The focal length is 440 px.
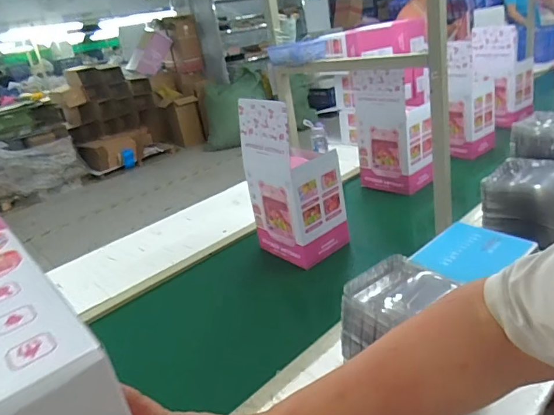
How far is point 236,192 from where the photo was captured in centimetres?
188.9

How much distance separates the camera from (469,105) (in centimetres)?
181.0

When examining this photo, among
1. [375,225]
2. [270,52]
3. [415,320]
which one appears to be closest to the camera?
[415,320]

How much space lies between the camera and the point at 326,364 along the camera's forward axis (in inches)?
37.92

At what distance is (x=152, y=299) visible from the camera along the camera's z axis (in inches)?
55.01

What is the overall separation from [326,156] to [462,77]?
893 mm

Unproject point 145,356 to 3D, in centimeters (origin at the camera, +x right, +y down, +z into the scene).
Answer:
(-38.7, 44.1, 133.6)

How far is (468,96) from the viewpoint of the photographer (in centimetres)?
179.5

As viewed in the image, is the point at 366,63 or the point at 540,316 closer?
the point at 540,316

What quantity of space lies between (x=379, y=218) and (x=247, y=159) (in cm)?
61.0

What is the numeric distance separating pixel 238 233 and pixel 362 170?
594 millimetres

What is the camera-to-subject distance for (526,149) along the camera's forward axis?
130.6cm

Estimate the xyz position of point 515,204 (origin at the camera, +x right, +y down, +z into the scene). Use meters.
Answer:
(0.662, -0.010, 1.192)

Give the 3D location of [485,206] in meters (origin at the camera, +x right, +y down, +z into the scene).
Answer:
(0.600, -0.003, 1.234)

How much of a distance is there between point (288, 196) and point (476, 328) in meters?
0.895

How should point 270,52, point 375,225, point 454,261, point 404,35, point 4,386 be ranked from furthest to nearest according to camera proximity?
point 404,35 > point 375,225 > point 270,52 > point 454,261 > point 4,386

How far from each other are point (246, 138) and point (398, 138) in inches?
23.35

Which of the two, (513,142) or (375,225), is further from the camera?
(375,225)

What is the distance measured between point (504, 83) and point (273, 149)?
1.529 metres

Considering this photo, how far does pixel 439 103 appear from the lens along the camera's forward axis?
1.197m

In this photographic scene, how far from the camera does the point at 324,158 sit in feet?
4.260

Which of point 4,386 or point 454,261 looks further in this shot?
point 454,261

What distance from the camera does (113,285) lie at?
143.2cm
